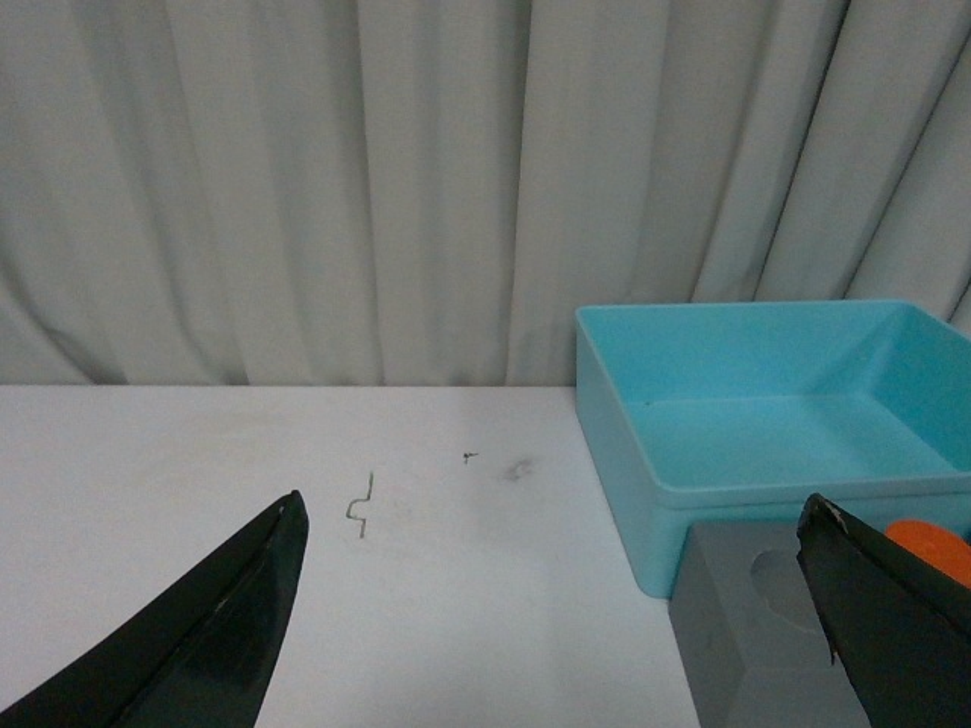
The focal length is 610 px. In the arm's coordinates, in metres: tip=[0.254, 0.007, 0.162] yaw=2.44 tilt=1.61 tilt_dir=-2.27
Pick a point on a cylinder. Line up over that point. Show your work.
Cylinder: pixel (930, 545)
Spot straight below the gripper: below the image
Offset right in the image ≈ 0.241 m
Offset up in the image ≈ 0.167 m
Image right, in the arm's axes = (cos(yaw), sin(yaw)) = (cos(2.44), sin(2.44)) = (-0.764, 0.645)
Image up, in the arm's axes = (-sin(yaw), cos(yaw)) = (-0.645, -0.764)
Move = offset right × image right + offset up × image up = 0.241 × (-0.764, 0.645) + 0.167 × (-0.645, -0.764) = (-0.292, 0.028) m
Goal = tip + move = (0.254, 0.007) + (-0.292, 0.028) = (-0.038, 0.035) m
Distance to move = √((-0.292)² + 0.028²) = 0.293 m
Lined up already (within 0.02 m)? 0.293 ≥ 0.02, so no
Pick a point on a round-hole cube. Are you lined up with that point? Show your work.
Round-hole cube: pixel (742, 639)
Spot straight below the gripper: below the image
Offset right in the image ≈ 0.116 m
Offset up in the image ≈ 0.109 m
Image right, in the arm's axes = (cos(yaw), sin(yaw)) = (cos(2.44), sin(2.44)) = (-0.764, 0.645)
Image up, in the arm's axes = (-sin(yaw), cos(yaw)) = (-0.645, -0.764)
Move = offset right × image right + offset up × image up = 0.116 × (-0.764, 0.645) + 0.109 × (-0.645, -0.764) = (-0.159, -0.008) m
Goal = tip + move = (0.254, 0.007) + (-0.159, -0.008) = (0.095, -0.001) m
Distance to move = √((-0.159)² + (-0.008)²) = 0.159 m
Lined up (within 0.02 m)? 0.159 ≥ 0.02, so no
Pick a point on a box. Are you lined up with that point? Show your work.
Box: pixel (639, 454)
Spot straight below the gripper: below the image
Offset right in the image ≈ 0.089 m
Offset up in the image ≈ 0.220 m
Image right, in the arm's axes = (cos(yaw), sin(yaw)) = (cos(2.44), sin(2.44)) = (-0.764, 0.645)
Image up, in the arm's axes = (-sin(yaw), cos(yaw)) = (-0.645, -0.764)
Move = offset right × image right + offset up × image up = 0.089 × (-0.764, 0.645) + 0.220 × (-0.645, -0.764) = (-0.210, -0.111) m
Goal = tip + move = (0.254, 0.007) + (-0.210, -0.111) = (0.044, -0.104) m
Distance to move = √((-0.210)² + (-0.111)²) = 0.238 m
Lined up (within 0.02 m)? 0.238 ≥ 0.02, so no
